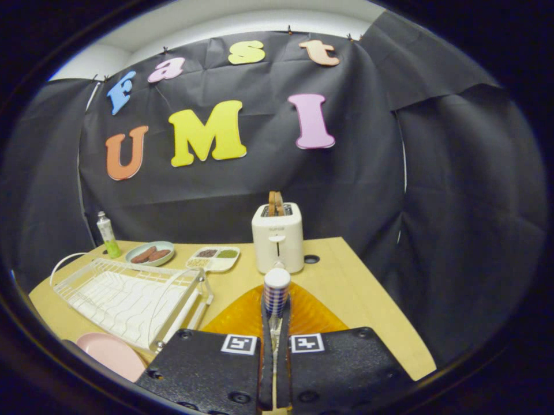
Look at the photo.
Q: The amber ribbed basket at pixel x=247, y=316 closer than 17 centimetres to the lens? Reply YES or NO.
A: YES
Q: please estimate depth for the spot at x=146, y=217
Measure in centimetres. Leave out the unit.
A: 71.5
Q: The white toaster at pixel x=278, y=237 — depth (centimetres)? Leave out the unit.
A: 42.5
Q: Identify the one closer to the camera: the white divided tray at pixel x=215, y=257 or the spot at x=214, y=205.
A: white divided tray at pixel x=215, y=257
Q: How far is the spot at x=318, y=259 from me, looking through this camera (centimetres)? Leave out the unit.
A: 54.3
Q: At what distance from the camera does the spot at x=220, y=233 appear (centimetres)? Leave out the unit.
A: 75.1
Q: I want to know how far the spot at x=310, y=81 is from the camera. Measure in centimetres. Leave out the unit.
A: 64.8
Q: depth from camera for the spot at x=300, y=92
Measure in centimetres. Leave out the unit.
A: 66.4
